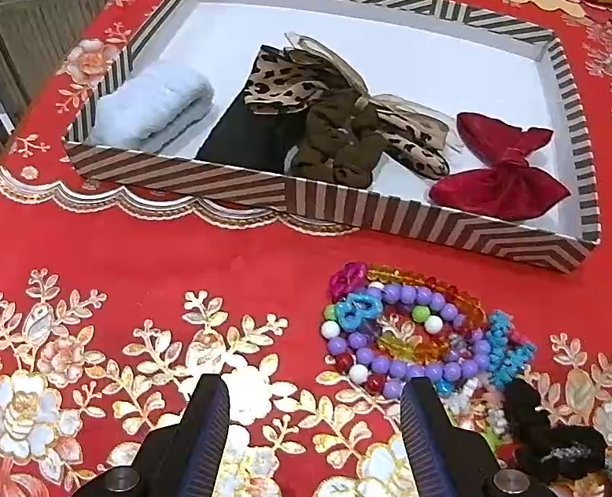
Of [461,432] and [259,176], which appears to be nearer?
[461,432]

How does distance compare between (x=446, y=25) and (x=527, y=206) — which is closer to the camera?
(x=527, y=206)

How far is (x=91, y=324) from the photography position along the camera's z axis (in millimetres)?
250

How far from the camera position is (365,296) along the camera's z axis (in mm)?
243

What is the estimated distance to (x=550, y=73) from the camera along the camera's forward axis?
1.162 feet

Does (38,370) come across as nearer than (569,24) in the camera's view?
Yes

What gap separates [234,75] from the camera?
1.159 feet

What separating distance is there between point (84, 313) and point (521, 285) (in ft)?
0.837

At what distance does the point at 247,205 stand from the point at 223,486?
0.160 meters

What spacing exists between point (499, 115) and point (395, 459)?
0.260 meters

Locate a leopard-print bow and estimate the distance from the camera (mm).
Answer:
[319, 88], 295 mm

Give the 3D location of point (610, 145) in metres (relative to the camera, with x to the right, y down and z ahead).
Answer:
(0.251, -0.089, 0.340)

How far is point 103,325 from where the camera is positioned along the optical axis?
0.819 ft

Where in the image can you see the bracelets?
(414, 332)

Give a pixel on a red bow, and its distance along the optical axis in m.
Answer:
[500, 171], 0.288 m

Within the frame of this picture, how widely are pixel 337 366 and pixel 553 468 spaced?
0.123m

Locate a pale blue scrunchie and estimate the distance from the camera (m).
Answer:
(154, 104), 0.285 m

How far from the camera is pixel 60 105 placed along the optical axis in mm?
328

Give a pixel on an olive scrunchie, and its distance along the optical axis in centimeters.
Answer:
(347,139), 27.8 centimeters

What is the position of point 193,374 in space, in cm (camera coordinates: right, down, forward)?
(-5.8, 6.4, 23.8)

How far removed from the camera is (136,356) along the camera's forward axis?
0.242 m

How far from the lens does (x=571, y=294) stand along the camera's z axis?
267mm
